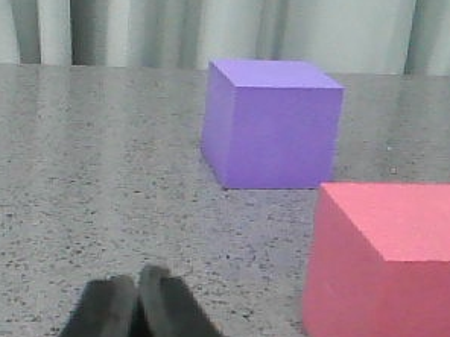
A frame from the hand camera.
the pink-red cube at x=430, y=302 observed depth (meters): 0.228
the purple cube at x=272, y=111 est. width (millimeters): 77
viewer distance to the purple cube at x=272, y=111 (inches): 15.7
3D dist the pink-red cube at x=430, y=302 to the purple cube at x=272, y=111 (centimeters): 18.5
